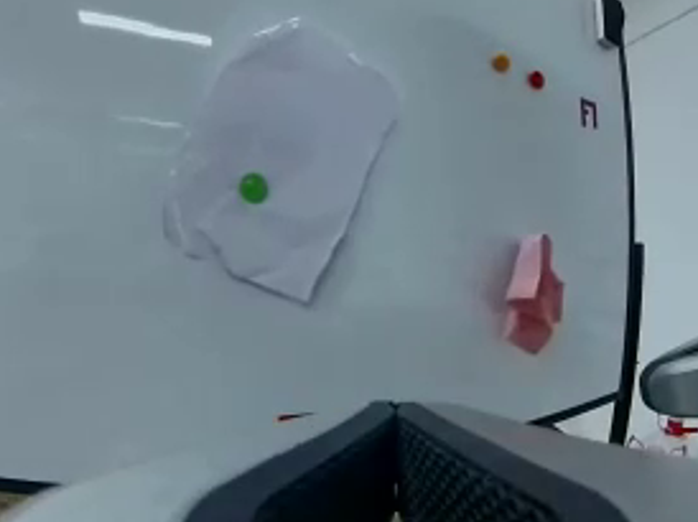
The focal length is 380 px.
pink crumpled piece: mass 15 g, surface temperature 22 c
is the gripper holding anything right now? nothing that can be seen
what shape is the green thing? it's round.
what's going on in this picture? a gripper is in front of a glossy white board with a crinkled white sheet, a crumpled pink piece and a few small round colored dots on it.
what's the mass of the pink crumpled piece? the pink crumpled piece has a mass of 15 g.
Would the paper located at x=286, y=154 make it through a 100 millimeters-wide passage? no
